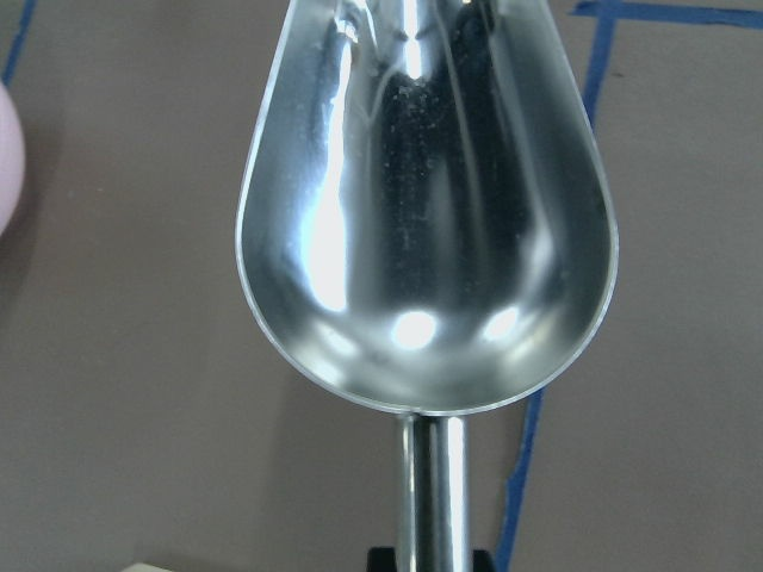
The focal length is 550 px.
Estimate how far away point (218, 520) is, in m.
0.31
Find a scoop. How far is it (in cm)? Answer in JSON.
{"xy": [427, 232], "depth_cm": 14.5}
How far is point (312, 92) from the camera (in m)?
0.15
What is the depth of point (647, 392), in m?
0.27
